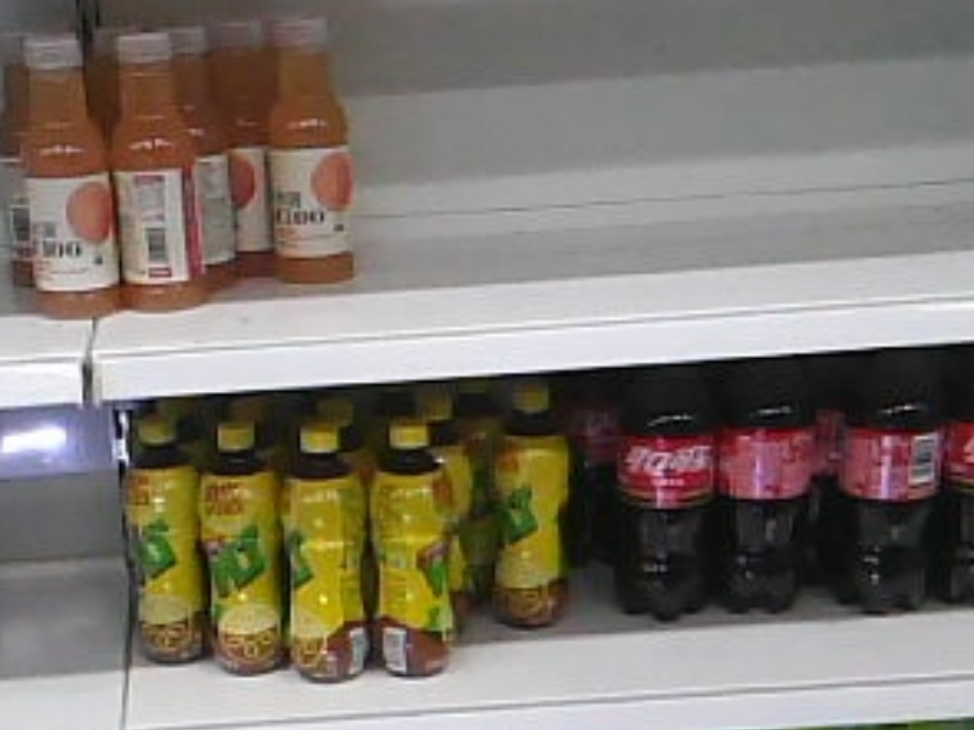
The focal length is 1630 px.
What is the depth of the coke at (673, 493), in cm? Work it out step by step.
Physical span ≈ 8.0 cm
Edges: (615, 493), (714, 493)
Apparent span = 714 − 615 = 99 px
Distance = focal length × physical span / apparent span = 1630 × 8.0 / 99 = 131.7 cm
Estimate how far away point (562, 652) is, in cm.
133.4
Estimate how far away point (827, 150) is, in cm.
143.6
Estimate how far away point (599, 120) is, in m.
1.420
